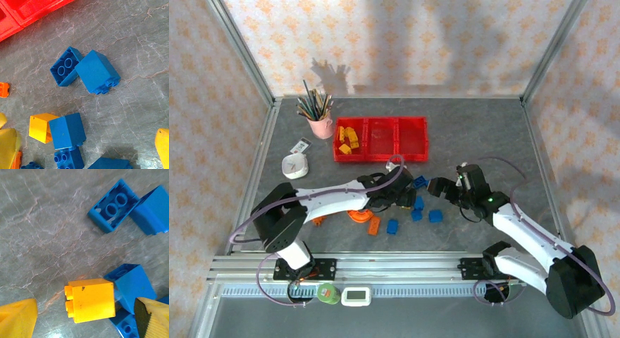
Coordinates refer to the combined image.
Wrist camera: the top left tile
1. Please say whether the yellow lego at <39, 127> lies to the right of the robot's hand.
Nope.
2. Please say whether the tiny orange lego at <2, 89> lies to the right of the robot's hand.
Nope.
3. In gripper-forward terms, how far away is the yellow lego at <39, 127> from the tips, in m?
0.08 meters.
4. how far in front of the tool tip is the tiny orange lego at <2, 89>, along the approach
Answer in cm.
19 centimeters.
